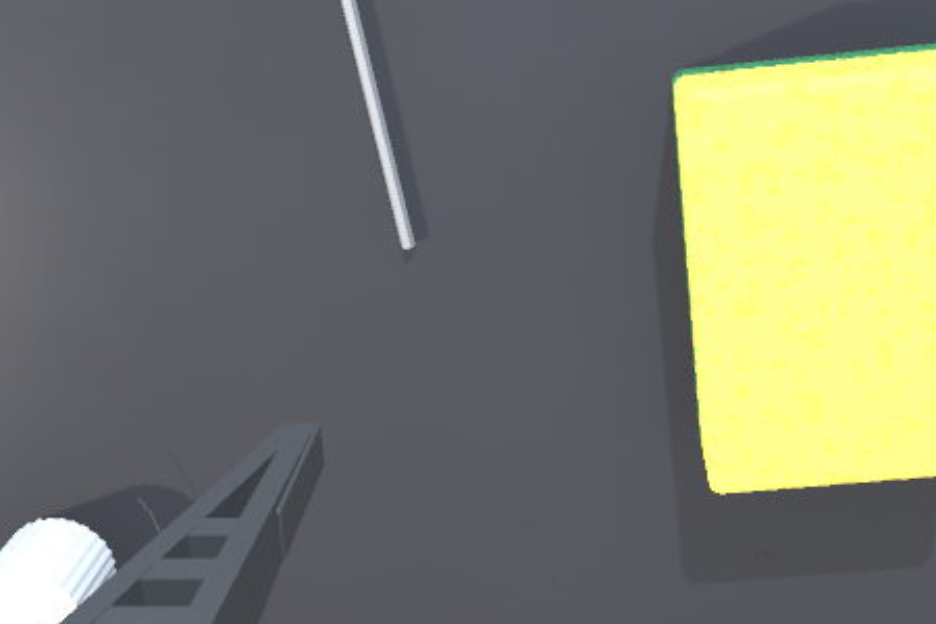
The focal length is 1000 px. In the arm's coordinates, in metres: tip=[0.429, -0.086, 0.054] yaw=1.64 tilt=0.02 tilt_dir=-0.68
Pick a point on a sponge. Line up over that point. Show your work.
Sponge: at (837, 263)
Spot straight below the gripper: (621, 183)
Offset right in the image: about 0.050 m
Offset up in the image: about -0.011 m
Image right, in the arm's axes = (cos(yaw), sin(yaw)) = (cos(1.64), sin(1.64)) = (-0.069, 0.998)
Image up, in the arm's axes = (-sin(yaw), cos(yaw)) = (-0.998, -0.069)
Move = offset right * image right + offset up * image up = 0.050 * (-0.069, 0.998) + (-0.011) * (-0.998, -0.069) = (0.008, 0.051) m
New position = tip + move = (0.429, -0.086) + (0.008, 0.051) = (0.437, -0.035) m
Length of the move = sqrt(0.008^2 + 0.051^2) = 0.052 m
Lined up already (within 0.02 m)? 0.052 >= 0.02, so no
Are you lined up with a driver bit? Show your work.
Driver bit: at (369, 82)
Spot straight below the gripper: (621, 183)
Offset right in the image: about -0.062 m
Offset up in the image: about 0.027 m
Image right, in the arm's axes = (cos(yaw), sin(yaw)) = (cos(1.64), sin(1.64)) = (-0.069, 0.998)
Image up, in the arm's axes = (-sin(yaw), cos(yaw)) = (-0.998, -0.069)
Move = offset right * image right + offset up * image up = -0.062 * (-0.069, 0.998) + 0.027 * (-0.998, -0.069) = (-0.023, -0.064) m
New position = tip + move = (0.429, -0.086) + (-0.023, -0.064) = (0.406, -0.150) m
Length of the move = sqrt((-0.023)^2 + (-0.064)^2) = 0.068 m
Lined up (within 0.02 m)? 0.068 >= 0.02, so no
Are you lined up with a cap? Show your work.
Cap: at (36, 583)
Spot straight below the gripper: (621, 183)
Offset right in the image: about -0.159 m
Offset up in the image: about -0.108 m
Image right, in the arm's axes = (cos(yaw), sin(yaw)) = (cos(1.64), sin(1.64)) = (-0.069, 0.998)
Image up, in the arm's axes = (-sin(yaw), cos(yaw)) = (-0.998, -0.069)
Move = offset right * image right + offset up * image up = -0.159 * (-0.069, 0.998) + (-0.108) * (-0.998, -0.069) = (0.119, -0.151) m
New position = tip + move = (0.429, -0.086) + (0.119, -0.151) = (0.548, -0.237) m
Length of the move = sqrt(0.119^2 + (-0.151)^2) = 0.192 m
Lined up (within 0.02 m)? 0.192 >= 0.02, so no
